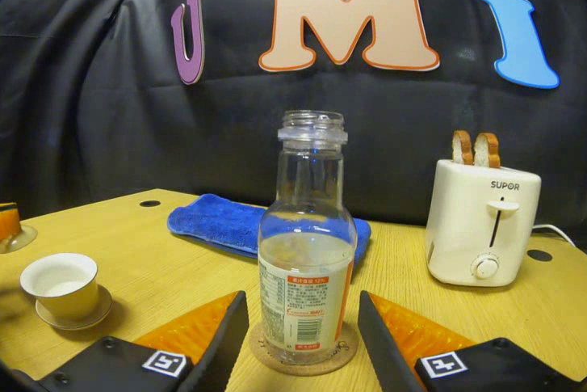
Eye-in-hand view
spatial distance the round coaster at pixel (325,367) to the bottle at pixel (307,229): 133 mm
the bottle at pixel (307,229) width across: 56 mm
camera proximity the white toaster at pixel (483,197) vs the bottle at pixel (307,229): The bottle
